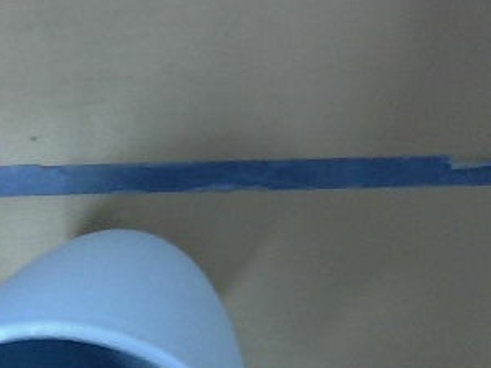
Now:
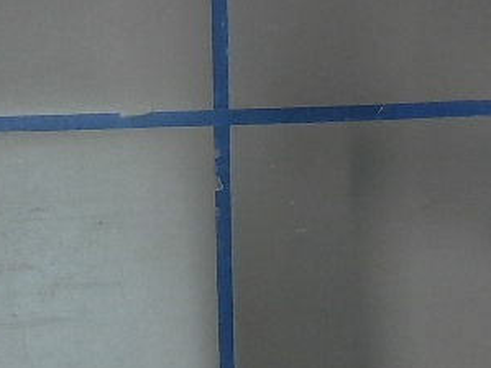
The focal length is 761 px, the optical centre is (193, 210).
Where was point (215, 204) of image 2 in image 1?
out of view
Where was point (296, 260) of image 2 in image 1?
out of view
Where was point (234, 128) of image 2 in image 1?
out of view
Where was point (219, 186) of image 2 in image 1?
out of view
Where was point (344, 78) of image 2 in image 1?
out of view
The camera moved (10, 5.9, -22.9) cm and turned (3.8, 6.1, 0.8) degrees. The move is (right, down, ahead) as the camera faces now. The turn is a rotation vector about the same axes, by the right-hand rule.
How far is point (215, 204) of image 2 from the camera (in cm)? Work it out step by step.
Same point in image 1: out of view, so can't triangulate
Depth ≈ 48.6 cm
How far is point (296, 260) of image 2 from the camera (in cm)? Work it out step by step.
Same point in image 1: out of view, so can't triangulate
Depth ≈ 49.2 cm
